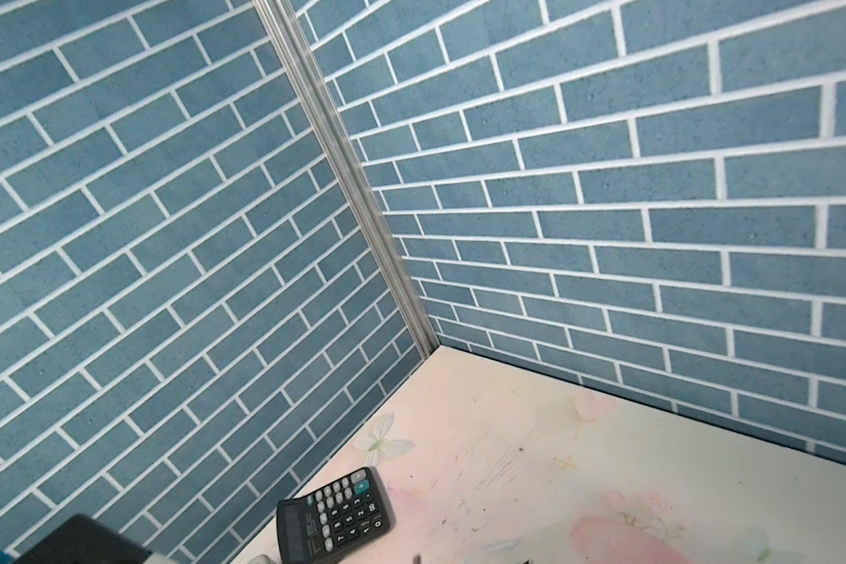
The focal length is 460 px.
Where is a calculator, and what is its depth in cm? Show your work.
Pixel: (329, 521)
Opposite edges: (279, 545), (386, 501)
Span in pixels = sqrt((386 - 279)^2 + (545 - 501)^2) = 116 px
Actual span: about 15.3 cm
Depth = focal length * actual span / span in pixels = 460 * 15.3 / 116 = 60.7 cm
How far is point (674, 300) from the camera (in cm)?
46.9
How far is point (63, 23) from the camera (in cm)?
50.9
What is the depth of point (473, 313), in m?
0.752
